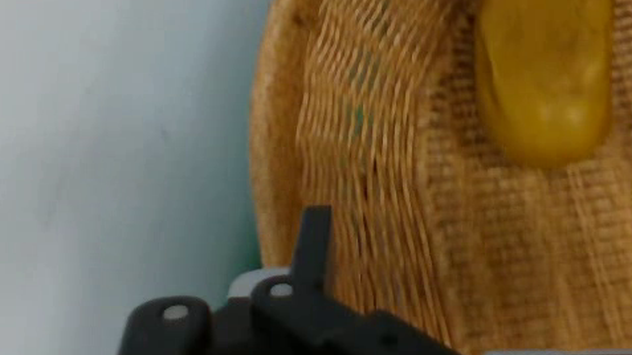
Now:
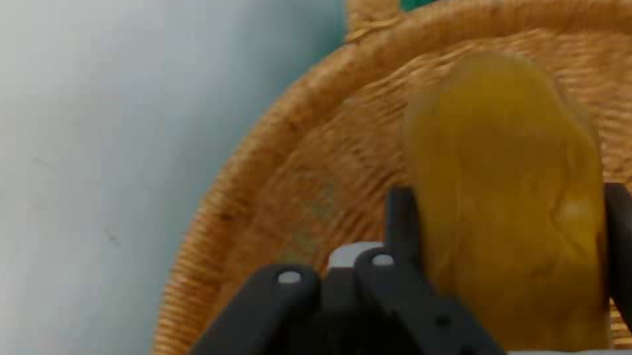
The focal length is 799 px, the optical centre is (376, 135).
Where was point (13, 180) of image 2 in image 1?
[62, 64]
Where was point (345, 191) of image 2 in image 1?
[402, 4]
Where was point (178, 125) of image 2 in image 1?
[208, 15]
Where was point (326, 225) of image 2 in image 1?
[389, 40]
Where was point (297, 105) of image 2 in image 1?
out of view
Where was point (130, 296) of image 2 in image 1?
[187, 194]
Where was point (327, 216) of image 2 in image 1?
[389, 31]
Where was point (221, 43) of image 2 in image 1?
out of view
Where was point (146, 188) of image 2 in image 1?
[187, 81]
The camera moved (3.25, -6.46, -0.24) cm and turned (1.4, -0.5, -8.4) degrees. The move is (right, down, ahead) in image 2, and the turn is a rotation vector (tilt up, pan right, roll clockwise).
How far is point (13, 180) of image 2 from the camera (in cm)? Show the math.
In image 1: (62, 64)
Lens distortion: small
With the camera's turn undone = (62, 64) rotated by (-1.4, 0.5, 8.4) degrees = (83, 39)
Disparity in y = 39 - 180 = -141 px
Pixels from centre = 39 - 135 = -96 px
Depth = (focal length * move down - pixels from centre * move ahead) / disparity = (799 * (-6.46) - (-96) * (-0.24)) / (-141) = (-5161.54 - 23.04) / (-141) = -5184.58 / (-141) = 36.8 cm
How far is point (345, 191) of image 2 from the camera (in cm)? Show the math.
In image 1: (402, 4)
Lens distortion: small
With the camera's turn undone = (402, 4) rotated by (-1.4, 0.5, 8.4) degrees = (426, 30)
Disparity in y = 30 - 191 = -161 px
Pixels from centre = 30 - 135 = -105 px
Depth = (focal length * move down - pixels from centre * move ahead) / disparity = (799 * (-6.46) - (-105) * (-0.24)) / (-161) = (-5161.54 - 25.2) / (-161) = -5186.74 / (-161) = 32.2 cm
